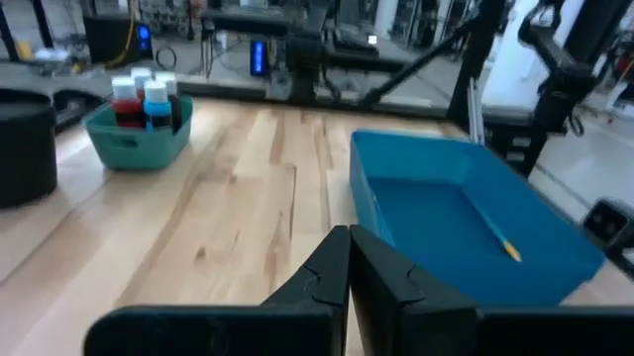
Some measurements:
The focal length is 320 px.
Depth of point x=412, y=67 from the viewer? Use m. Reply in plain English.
From the lens, point x=412, y=67 is about 0.688m away.
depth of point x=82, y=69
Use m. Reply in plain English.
The range from the camera to point x=82, y=69 is 3.852m.
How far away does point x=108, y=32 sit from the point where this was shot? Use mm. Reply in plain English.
Relative to the camera, point x=108, y=32 sits at a depth of 3988mm.
